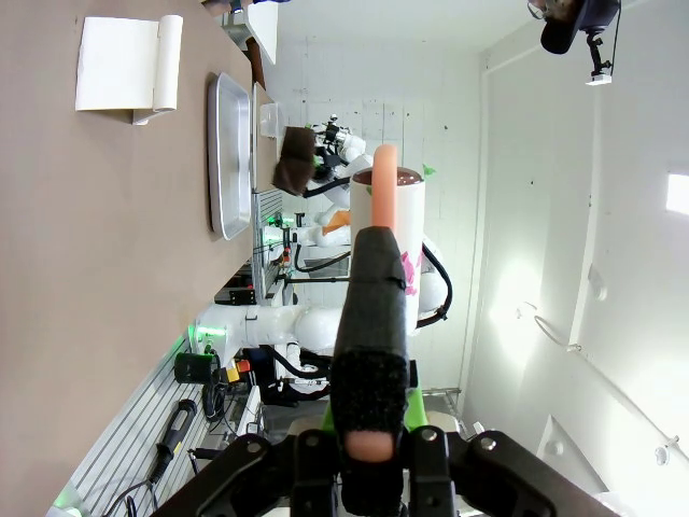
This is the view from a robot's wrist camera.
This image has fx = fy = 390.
Along the viewing direction, how far away is the spot at pixel (240,162)?
Answer: It's roughly 0.99 meters from the lens.
Between the tray at pixel (230,151) and the black handle at pixel (172,439), which is further from where the shot was taken?
Answer: The tray, by depth.
What's the camera's distance to the spot at pixel (648,399)?
Answer: Approximately 1.46 meters.
